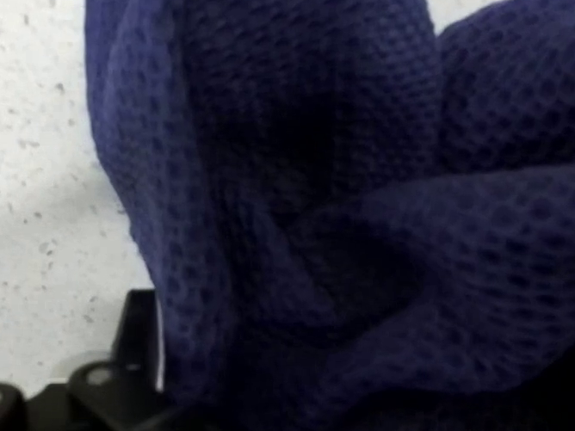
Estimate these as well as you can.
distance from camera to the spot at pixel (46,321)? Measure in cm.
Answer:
21.7
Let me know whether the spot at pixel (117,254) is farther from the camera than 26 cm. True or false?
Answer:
False.
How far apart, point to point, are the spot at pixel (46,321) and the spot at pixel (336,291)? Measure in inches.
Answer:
4.9
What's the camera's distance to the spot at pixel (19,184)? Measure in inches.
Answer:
7.9
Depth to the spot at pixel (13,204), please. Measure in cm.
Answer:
20.3
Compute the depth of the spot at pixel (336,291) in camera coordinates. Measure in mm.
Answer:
142
